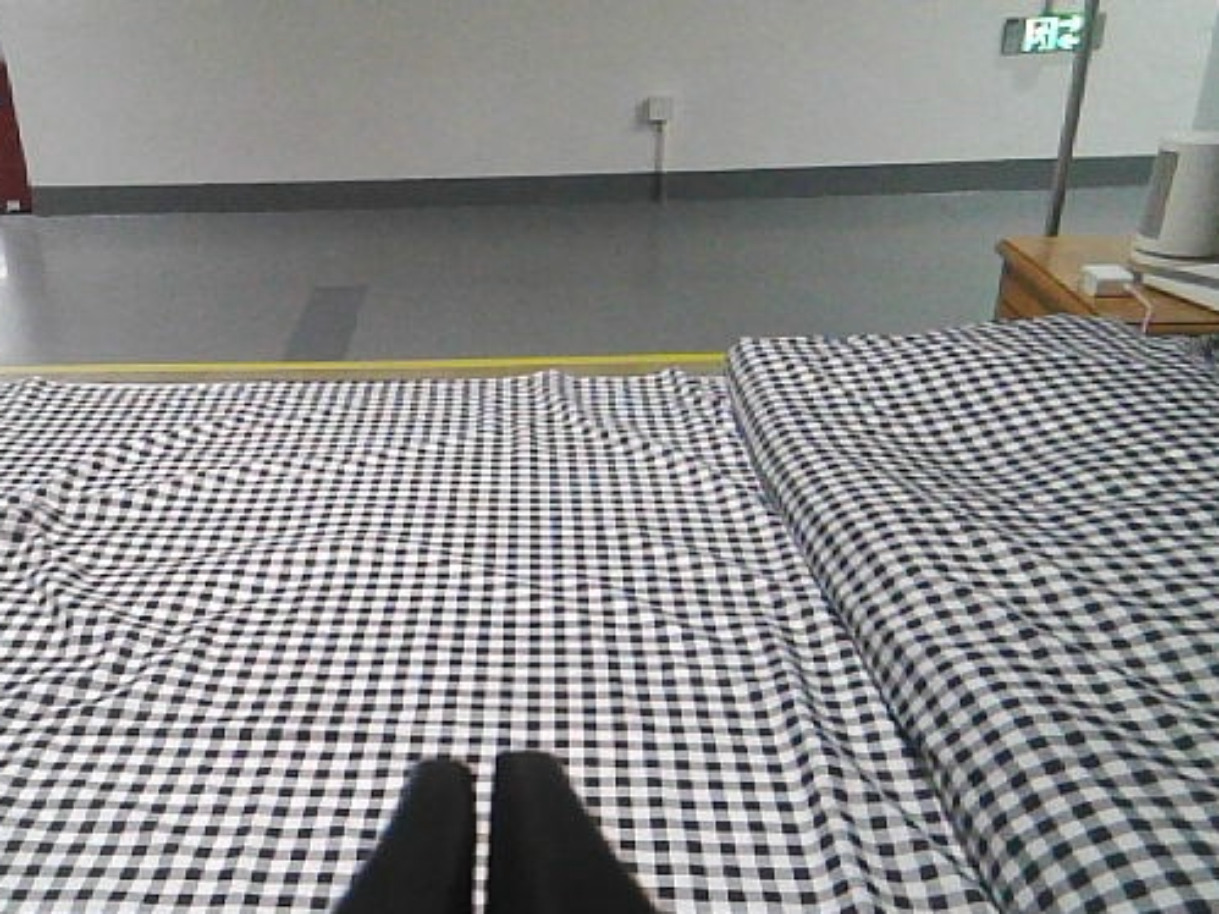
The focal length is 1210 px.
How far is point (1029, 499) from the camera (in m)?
1.046
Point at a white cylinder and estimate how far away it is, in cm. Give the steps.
Pixel: (1186, 218)
Edge pixels: (1176, 257), (1204, 133)
Size in pixels = sqrt((1204 - 1176)^2 + (257 - 133)^2) = 127 px
Actual size: about 18.2 cm
Distance from the camera = focal length * actual size / size in pixels = 1210 * 18.2 / 127 = 173.4 cm
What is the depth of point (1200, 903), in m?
0.599
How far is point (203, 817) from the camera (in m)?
0.805
